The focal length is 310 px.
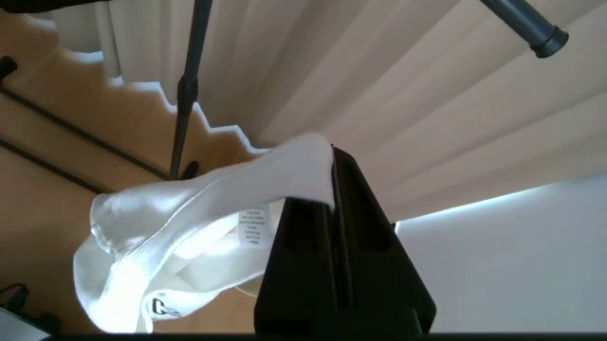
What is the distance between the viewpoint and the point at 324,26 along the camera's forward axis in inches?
31.45

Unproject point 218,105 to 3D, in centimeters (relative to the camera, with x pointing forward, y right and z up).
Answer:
(123.7, -33.1, 26.0)

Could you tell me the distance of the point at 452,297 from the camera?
104.2 centimetres

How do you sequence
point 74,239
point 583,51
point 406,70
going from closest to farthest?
1. point 583,51
2. point 406,70
3. point 74,239

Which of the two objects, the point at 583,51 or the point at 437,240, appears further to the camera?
the point at 437,240

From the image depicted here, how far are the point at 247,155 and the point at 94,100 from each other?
0.652 metres

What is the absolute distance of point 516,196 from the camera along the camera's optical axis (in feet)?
3.400

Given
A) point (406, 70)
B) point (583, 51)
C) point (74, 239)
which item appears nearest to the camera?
point (583, 51)

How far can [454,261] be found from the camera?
1.116m

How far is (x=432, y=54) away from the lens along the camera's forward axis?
743 mm

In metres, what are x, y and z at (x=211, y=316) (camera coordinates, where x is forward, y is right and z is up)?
(1.147, -0.337, -0.549)

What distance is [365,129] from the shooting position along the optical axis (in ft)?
3.507

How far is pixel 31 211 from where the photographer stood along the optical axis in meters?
1.033

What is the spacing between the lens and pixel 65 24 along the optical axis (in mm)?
1105

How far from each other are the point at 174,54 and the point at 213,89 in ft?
0.599

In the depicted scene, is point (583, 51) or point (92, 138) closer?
point (583, 51)

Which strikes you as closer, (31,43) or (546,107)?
(546,107)

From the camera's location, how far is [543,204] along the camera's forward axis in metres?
0.940

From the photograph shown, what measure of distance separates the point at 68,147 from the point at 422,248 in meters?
1.449

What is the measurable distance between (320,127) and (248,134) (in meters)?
0.397

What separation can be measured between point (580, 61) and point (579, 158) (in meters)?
0.336

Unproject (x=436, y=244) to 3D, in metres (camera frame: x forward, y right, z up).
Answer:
(1.233, 0.544, -0.300)

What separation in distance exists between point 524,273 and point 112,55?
1549 mm
